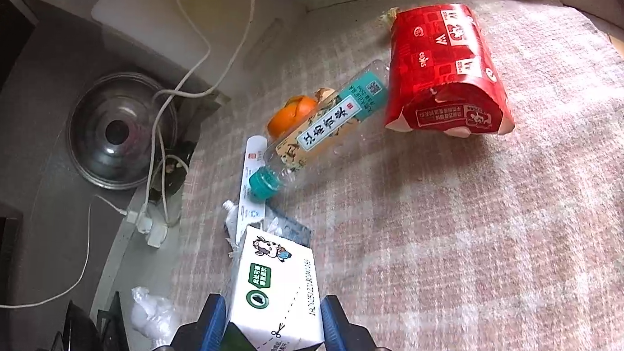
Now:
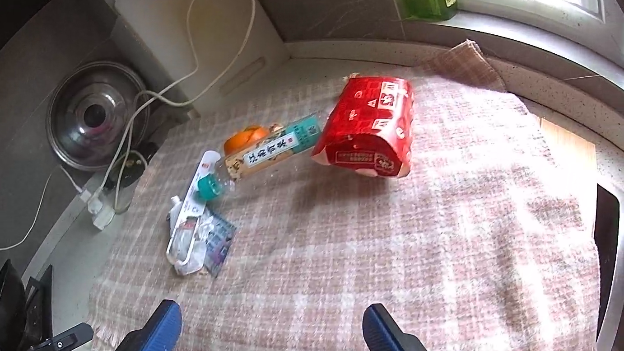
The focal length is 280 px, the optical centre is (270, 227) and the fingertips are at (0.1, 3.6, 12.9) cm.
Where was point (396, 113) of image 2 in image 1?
[474, 48]
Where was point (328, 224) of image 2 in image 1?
[428, 210]
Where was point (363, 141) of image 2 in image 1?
[448, 92]
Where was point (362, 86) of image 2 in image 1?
[419, 21]
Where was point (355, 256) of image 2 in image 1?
[470, 251]
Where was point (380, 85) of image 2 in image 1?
[440, 15]
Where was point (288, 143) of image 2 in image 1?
[348, 110]
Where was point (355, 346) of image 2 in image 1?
out of view
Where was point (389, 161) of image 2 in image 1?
[484, 114]
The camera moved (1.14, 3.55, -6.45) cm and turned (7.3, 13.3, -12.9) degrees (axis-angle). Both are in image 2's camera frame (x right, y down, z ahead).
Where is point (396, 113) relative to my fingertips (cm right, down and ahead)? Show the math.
In image 1: (474, 48)
Lens distortion: too large to triangulate
Depth ≈ 23.5 cm
Right of the camera ≈ 12.2 cm
Down from the camera ≈ -11.1 cm
Offset = (right, down, depth) - fingertips = (12.2, -11.1, 23.5) - (0.1, 3.6, 12.9) = (12.1, -14.7, 10.6) cm
Would the fingertips close on that exact spot? no
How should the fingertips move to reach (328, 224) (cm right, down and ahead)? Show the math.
In image 1: (428, 210)
Lens distortion: large, but it has little effect on this depth
With the camera's turn undone = (428, 210) rotated by (-7.3, -13.3, 12.9) degrees = (348, 271)
Disparity in y = 271 - 224 = 47 px
Pixels from centre = 271 - 227 = 44 px
Depth = (focal length * move down - pixels from centre * move ahead) / disparity = (280 * 3.55 - 44 * (-6.45)) / 47 = (994 - (-283.8)) / 47 = 1277.8 / 47 = 27.2 cm
Right of the camera ≈ 5.8 cm
Down from the camera ≈ -0.3 cm
Offset = (right, down, depth) - fingertips = (5.8, -0.3, 27.2) - (0.1, 3.6, 12.9) = (5.7, -3.9, 14.3) cm
Would the fingertips close on that exact spot? no
